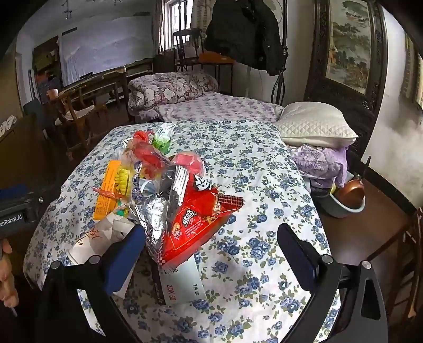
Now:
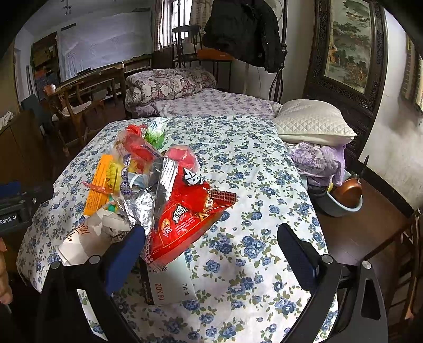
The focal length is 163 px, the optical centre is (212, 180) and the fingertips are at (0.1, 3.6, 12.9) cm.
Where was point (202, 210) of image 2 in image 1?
[210, 214]
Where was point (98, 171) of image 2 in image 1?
[106, 176]
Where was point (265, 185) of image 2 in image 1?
[269, 188]
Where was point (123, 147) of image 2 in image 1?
[133, 154]
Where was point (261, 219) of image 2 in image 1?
[266, 221]
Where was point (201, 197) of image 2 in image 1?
[209, 202]
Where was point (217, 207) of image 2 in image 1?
[225, 211]
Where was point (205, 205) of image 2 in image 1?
[214, 209]
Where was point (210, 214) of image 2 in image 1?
[217, 218]
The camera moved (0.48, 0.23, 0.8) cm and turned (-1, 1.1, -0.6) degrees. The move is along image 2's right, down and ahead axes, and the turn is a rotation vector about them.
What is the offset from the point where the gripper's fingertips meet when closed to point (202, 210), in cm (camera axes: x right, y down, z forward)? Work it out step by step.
Same point in image 1: (210, 214)
Lens distortion: small
With the camera's turn undone = (210, 214) rotated by (1, -1.1, 0.6) degrees = (207, 211)
Shift in x = 207 − 202 = 5 px, too small to triangulate
Depth by eye ≈ 13.6 cm
Right of the camera = (x − centre x) × depth ÷ focal length = (202 − 212) × 13.6 ÷ 163 = -0.8 cm
Down from the camera = (y − centre y) × depth ÷ focal length = (210 − 180) × 13.6 ÷ 163 = 2.5 cm
From the fingertips = (right, down, depth) − fingertips = (-0.8, 2.5, 13.6) − (0.1, 3.6, 12.9) = (-0.9, -1.1, 0.7) cm
Between the fingers? maybe
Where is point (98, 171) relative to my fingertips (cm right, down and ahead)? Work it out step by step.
Same point in image 1: (106, 176)
Lens distortion: too large to triangulate
Depth by eye ≈ 19.5 cm
Right of the camera ≈ -16.5 cm
Down from the camera ≈ -1.3 cm
From the fingertips = (right, down, depth) − fingertips = (-16.5, -1.3, 19.5) − (0.1, 3.6, 12.9) = (-16.6, -4.9, 6.6) cm
Between the fingers? no
